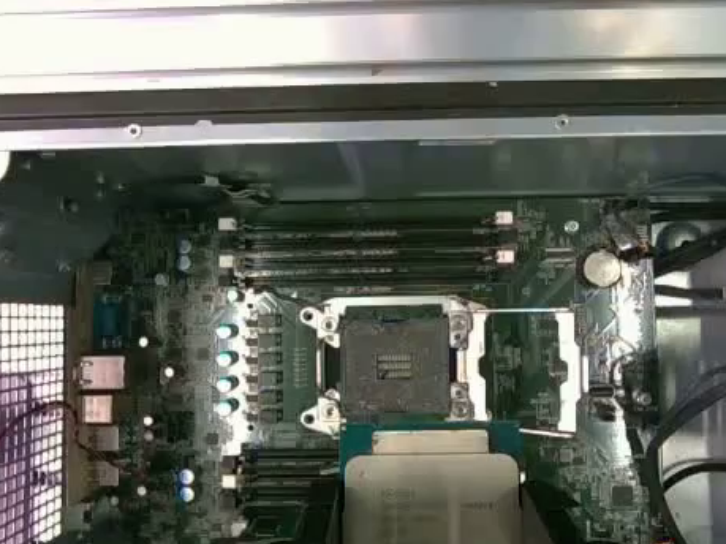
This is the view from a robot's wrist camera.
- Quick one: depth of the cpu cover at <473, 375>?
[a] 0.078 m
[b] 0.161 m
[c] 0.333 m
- [c]
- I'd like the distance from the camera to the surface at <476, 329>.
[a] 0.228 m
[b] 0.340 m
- [b]
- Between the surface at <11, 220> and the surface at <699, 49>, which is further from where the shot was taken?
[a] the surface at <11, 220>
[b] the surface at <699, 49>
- [b]
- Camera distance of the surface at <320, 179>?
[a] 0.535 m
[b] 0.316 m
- [b]
